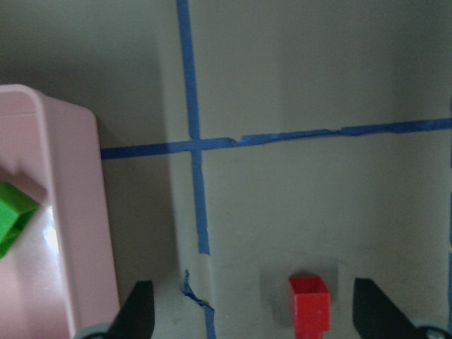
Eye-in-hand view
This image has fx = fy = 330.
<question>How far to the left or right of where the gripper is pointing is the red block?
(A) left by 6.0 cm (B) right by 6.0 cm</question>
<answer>B</answer>
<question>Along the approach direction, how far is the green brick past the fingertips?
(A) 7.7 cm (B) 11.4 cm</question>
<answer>B</answer>
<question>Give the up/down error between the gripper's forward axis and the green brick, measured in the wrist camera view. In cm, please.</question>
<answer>Up by 1.6 cm</answer>
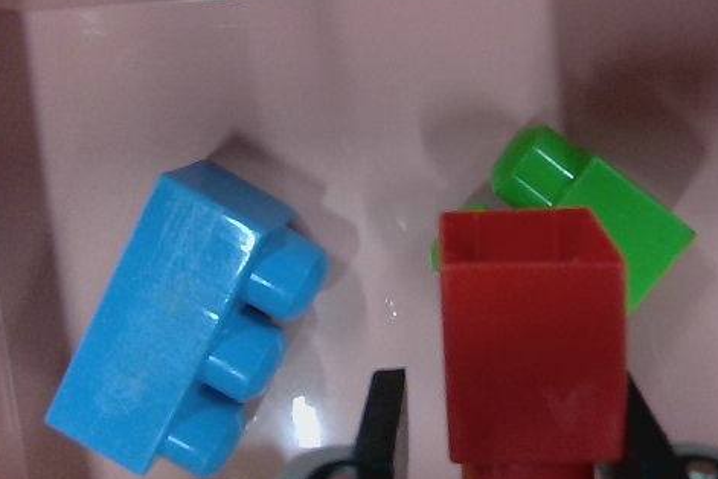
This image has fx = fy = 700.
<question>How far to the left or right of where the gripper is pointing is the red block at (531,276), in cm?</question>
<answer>Right by 0.2 cm</answer>
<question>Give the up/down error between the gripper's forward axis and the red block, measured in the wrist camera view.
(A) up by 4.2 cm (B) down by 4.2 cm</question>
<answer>A</answer>
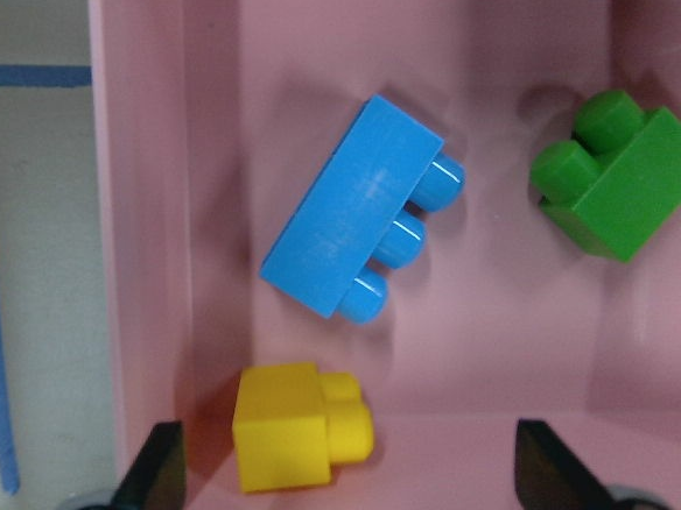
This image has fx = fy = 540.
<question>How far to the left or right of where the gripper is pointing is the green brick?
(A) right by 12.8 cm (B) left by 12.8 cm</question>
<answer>A</answer>
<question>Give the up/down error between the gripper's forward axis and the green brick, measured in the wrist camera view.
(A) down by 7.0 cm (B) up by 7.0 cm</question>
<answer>B</answer>
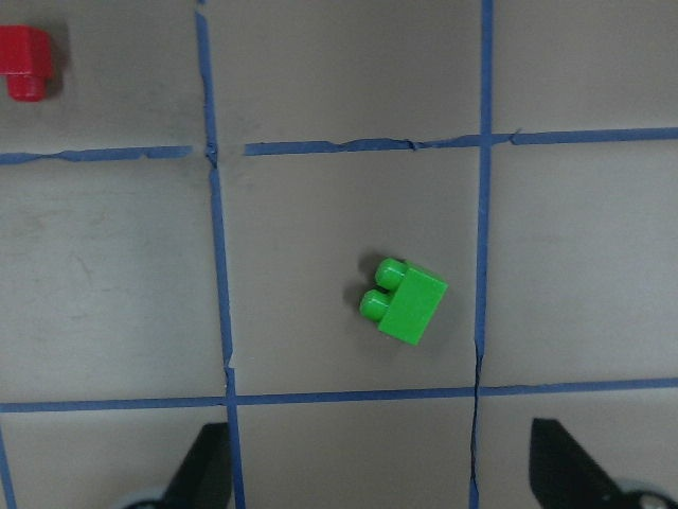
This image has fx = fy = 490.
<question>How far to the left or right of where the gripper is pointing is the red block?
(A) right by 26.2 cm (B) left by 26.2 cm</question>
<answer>B</answer>
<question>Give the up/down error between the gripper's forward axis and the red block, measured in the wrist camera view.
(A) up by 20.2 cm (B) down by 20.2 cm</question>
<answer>A</answer>
